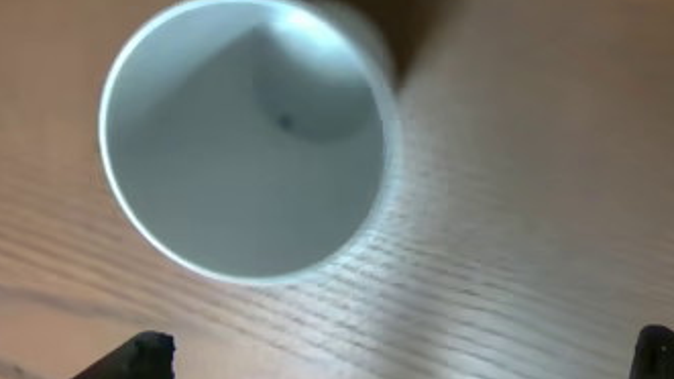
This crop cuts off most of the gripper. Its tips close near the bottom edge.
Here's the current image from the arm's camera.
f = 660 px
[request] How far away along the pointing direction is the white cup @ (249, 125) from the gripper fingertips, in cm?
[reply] 15.0 cm more.
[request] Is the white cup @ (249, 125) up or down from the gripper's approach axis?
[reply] The gripper should go down.
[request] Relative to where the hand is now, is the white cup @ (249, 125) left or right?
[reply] Left, that's it.
